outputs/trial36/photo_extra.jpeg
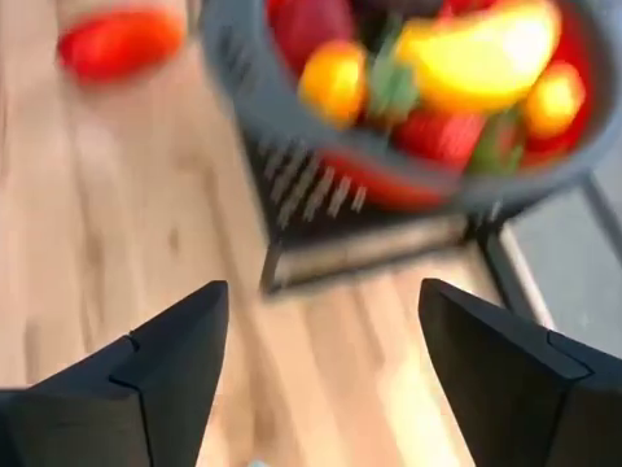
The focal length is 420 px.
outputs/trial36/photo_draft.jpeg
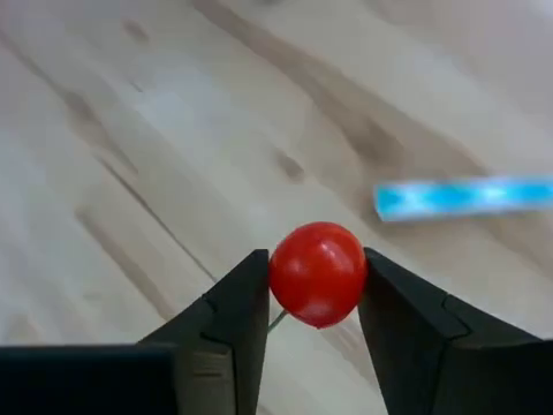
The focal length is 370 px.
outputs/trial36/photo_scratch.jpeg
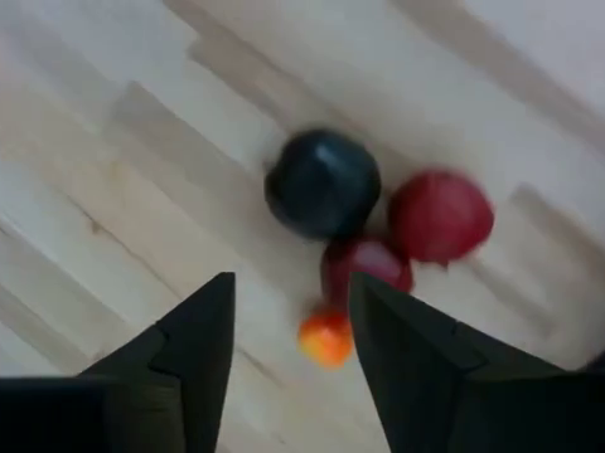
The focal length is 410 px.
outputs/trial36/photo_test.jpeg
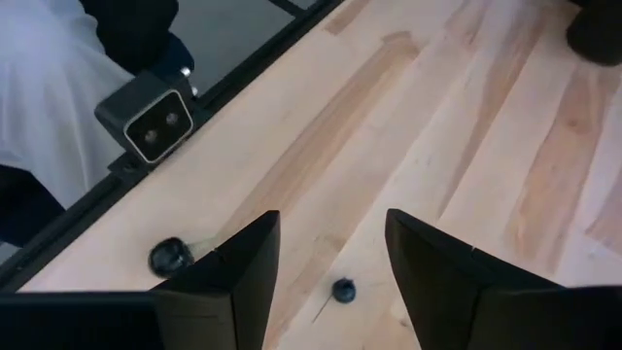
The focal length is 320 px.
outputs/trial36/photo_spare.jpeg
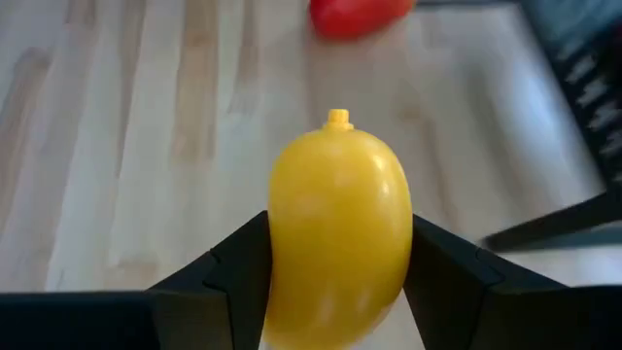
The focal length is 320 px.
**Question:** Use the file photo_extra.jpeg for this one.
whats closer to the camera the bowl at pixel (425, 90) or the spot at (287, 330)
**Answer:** The bowl at pixel (425, 90).

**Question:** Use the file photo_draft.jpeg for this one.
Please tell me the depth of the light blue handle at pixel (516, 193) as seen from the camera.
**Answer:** Roughly 6.6 inches.

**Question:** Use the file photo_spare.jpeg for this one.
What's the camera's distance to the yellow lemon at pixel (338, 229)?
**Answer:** Roughly 3.1 inches.

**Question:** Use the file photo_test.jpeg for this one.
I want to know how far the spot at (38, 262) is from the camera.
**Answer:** Roughly 7.6 inches.

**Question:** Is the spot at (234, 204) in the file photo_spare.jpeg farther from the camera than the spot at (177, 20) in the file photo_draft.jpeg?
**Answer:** Yes.

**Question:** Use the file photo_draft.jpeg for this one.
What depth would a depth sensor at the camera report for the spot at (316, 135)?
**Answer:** Roughly 8.2 inches.

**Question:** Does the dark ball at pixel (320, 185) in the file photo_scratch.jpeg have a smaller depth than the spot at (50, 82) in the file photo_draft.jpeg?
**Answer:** Yes.

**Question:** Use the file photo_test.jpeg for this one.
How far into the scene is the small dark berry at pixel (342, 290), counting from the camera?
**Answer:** Roughly 7.8 inches.

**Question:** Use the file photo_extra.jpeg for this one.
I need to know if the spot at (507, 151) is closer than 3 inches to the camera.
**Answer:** No.

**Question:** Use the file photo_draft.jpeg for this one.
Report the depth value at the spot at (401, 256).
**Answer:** Roughly 7.6 inches.

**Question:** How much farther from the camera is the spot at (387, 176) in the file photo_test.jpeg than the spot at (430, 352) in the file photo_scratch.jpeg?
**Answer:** 6.8 inches.

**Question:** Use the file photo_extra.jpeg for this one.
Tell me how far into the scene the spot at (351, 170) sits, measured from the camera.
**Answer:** Roughly 8.2 inches.

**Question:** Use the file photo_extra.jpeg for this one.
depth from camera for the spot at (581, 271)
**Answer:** Roughly 56.3 inches.

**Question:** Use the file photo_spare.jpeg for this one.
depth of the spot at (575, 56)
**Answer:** Roughly 7.4 inches.

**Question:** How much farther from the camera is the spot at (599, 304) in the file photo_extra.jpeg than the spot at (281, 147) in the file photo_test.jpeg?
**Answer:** 45.4 inches.

